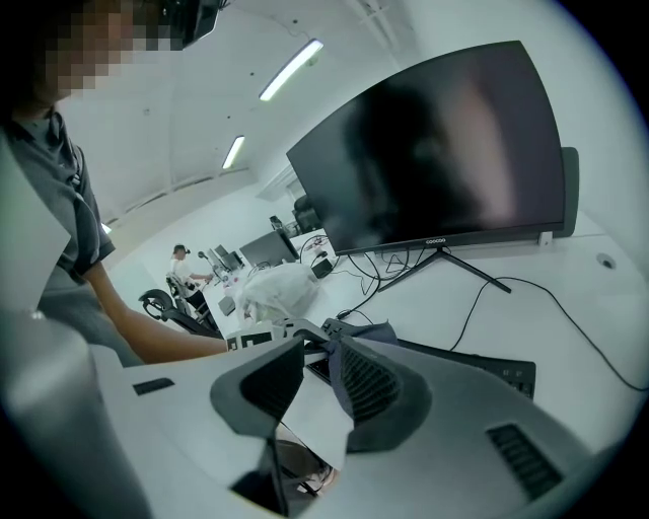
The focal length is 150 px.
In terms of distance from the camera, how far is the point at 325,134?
30.6 centimetres

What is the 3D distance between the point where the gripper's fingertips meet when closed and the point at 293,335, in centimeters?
19.8

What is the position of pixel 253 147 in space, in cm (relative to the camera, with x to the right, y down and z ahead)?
(-202.5, -333.2, 357.5)

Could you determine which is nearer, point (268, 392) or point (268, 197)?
point (268, 392)

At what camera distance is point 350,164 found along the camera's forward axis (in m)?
0.320

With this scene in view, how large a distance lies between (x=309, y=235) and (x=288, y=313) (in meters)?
1.078

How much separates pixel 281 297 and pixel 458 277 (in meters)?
0.504

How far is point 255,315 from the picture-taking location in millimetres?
439

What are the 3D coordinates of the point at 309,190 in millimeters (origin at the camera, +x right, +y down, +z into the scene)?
(-40, -216, 427)

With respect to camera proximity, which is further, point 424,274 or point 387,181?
point 424,274

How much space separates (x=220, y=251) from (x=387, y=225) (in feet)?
9.965

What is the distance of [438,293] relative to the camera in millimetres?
317

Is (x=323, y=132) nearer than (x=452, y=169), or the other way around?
(x=452, y=169)

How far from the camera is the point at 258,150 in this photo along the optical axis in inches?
148.64

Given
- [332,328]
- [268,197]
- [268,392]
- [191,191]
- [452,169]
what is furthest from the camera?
[268,197]

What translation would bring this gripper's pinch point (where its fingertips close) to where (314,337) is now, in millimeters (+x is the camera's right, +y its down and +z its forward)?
(-10, 97, 187)

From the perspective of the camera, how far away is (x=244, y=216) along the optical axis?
4327mm

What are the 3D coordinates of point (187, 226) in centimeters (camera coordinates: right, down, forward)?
(-366.1, -98.6, 326.9)

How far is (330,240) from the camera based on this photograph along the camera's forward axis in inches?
19.76

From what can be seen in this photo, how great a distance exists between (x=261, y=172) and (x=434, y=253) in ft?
17.588

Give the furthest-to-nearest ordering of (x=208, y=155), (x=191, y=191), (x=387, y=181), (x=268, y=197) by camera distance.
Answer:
(x=268, y=197) > (x=191, y=191) > (x=208, y=155) > (x=387, y=181)

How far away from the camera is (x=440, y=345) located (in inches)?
8.92

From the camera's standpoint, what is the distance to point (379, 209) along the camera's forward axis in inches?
13.60

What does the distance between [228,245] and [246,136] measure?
299.1 centimetres

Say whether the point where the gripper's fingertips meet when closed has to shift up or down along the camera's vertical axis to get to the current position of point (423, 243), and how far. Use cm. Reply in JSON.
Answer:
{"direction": "up", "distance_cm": 9.9}

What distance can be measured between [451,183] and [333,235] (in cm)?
34.1

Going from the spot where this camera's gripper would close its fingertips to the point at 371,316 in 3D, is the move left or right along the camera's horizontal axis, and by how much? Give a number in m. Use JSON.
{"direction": "right", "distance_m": 0.131}
